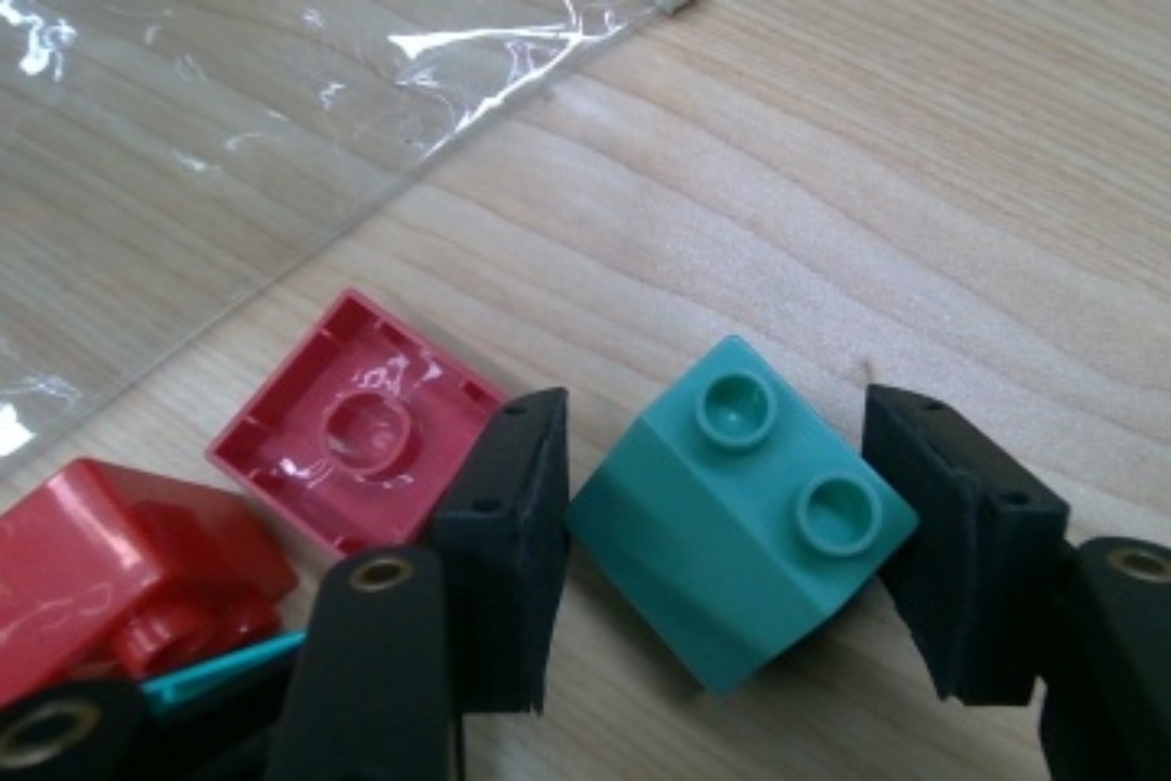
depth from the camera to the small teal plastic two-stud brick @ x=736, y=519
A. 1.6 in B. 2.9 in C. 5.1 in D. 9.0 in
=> B
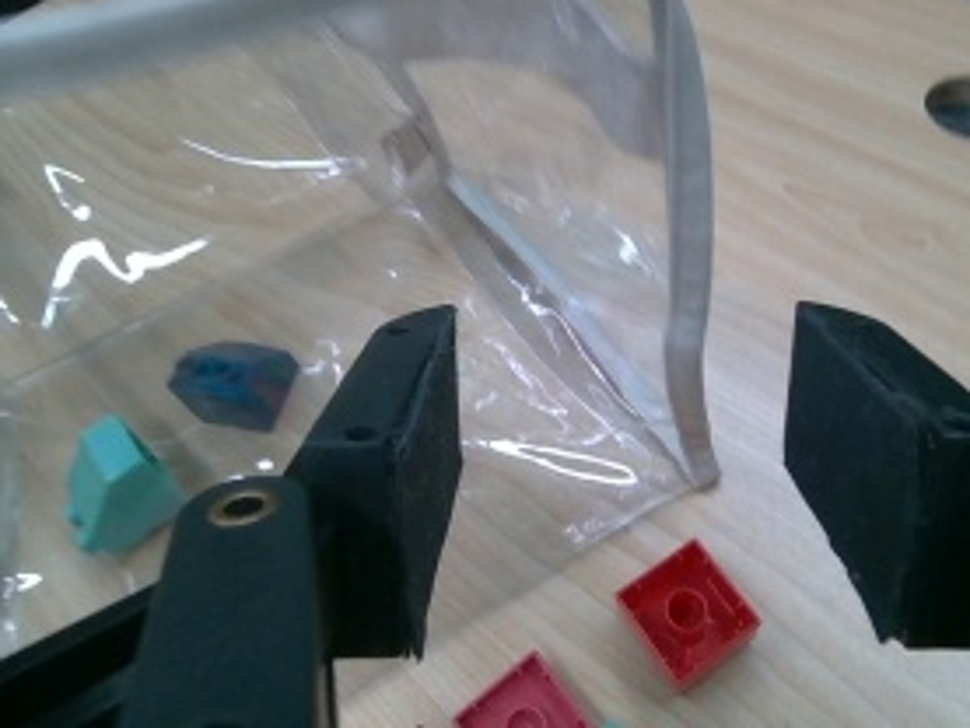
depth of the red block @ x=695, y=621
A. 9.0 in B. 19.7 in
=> A
